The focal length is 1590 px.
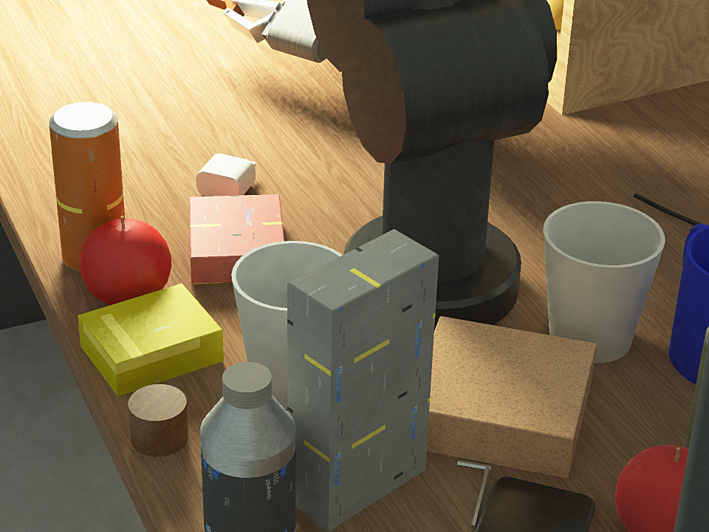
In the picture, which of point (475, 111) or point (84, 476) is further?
point (84, 476)

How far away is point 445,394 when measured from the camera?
111.5 cm

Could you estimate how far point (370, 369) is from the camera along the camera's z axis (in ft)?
3.294

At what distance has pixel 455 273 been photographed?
1231 mm

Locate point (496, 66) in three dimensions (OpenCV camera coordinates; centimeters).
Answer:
(10.1, -14.2, 113.5)

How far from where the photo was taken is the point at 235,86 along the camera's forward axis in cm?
156.3

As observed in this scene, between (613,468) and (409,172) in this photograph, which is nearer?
(613,468)

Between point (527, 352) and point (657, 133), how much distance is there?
42.6cm

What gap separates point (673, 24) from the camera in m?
1.534

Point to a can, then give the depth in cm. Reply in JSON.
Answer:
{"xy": [85, 174], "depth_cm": 123.3}

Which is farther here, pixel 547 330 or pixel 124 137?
pixel 124 137

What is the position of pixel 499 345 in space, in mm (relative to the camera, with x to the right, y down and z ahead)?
(106, 58, 1164)

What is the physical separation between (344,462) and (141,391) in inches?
6.82

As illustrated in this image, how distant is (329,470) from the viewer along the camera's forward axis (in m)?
1.021

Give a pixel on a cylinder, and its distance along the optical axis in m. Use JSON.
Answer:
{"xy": [158, 420], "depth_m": 1.093}

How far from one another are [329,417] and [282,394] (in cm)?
15.4

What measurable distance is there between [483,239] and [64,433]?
3.241 ft

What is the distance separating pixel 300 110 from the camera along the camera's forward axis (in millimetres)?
1527

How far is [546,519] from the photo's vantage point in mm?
1055
